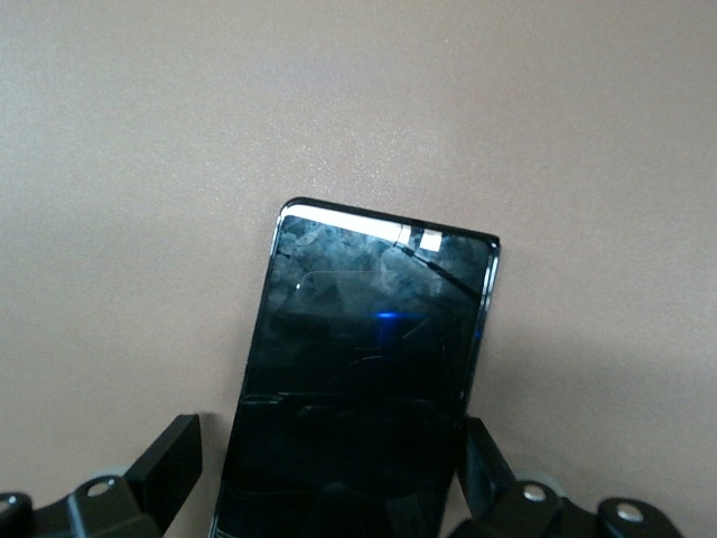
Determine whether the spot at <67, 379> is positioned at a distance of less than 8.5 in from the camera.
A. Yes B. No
A. Yes
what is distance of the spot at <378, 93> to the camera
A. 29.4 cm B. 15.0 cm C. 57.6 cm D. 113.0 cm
B. 15.0 cm
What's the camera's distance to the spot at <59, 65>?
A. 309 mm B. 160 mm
B. 160 mm
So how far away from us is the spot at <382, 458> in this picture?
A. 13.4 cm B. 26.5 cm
A. 13.4 cm
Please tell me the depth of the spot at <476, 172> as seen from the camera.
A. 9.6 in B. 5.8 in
B. 5.8 in
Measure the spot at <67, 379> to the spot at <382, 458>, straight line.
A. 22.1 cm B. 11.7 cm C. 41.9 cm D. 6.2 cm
B. 11.7 cm
